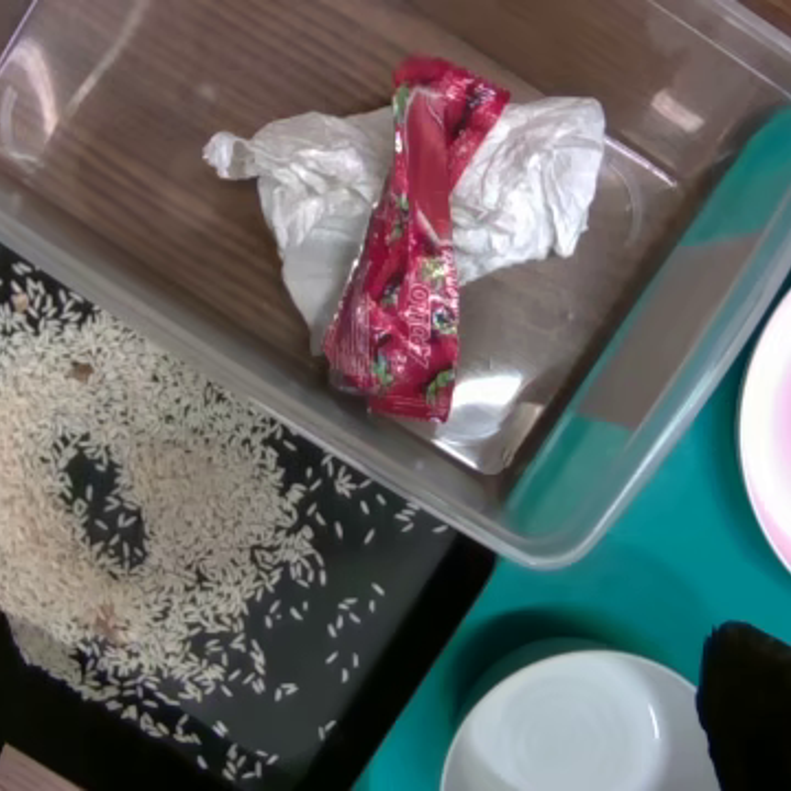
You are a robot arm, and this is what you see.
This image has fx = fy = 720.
For the TCP to aim directly at the white napkin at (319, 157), the required in-plane correction is 2 cm left and 4 cm up.
The white napkin is at a depth of 26 cm.
